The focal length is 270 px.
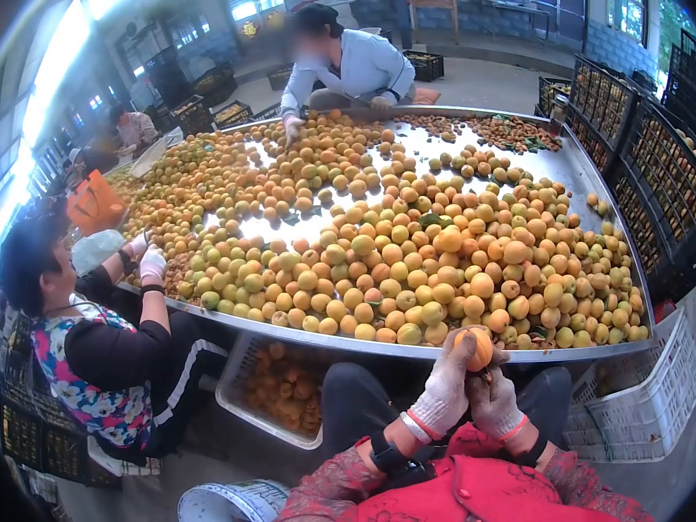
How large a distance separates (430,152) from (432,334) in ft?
2.226

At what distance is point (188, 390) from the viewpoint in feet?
1.952

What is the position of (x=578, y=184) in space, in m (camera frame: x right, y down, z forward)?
(0.888, -0.291, 0.712)

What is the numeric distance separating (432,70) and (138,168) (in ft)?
8.993

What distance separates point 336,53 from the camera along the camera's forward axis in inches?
37.20

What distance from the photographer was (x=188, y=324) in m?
0.571

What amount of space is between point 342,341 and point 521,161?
893 mm

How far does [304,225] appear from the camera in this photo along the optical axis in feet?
2.740

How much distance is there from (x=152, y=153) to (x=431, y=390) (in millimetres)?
1917

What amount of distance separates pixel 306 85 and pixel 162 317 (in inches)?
45.88

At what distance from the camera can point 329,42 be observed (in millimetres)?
915

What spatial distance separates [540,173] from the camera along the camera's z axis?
0.747 metres

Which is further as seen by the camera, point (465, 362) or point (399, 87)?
point (399, 87)

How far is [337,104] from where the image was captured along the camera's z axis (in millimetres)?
1254

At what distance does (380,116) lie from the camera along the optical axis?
108.8cm

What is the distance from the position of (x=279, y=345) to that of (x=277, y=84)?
3050 mm

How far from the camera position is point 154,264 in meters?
0.631

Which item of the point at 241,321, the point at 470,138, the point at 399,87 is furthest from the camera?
the point at 399,87

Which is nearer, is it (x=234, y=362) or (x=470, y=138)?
(x=234, y=362)

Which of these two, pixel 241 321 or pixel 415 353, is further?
pixel 241 321

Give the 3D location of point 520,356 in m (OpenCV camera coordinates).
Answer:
(0.337, 0.191, 0.423)

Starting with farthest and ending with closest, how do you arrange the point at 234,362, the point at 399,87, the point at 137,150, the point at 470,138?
the point at 137,150 → the point at 399,87 → the point at 470,138 → the point at 234,362

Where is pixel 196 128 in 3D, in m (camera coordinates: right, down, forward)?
(-1.310, -1.123, 1.826)
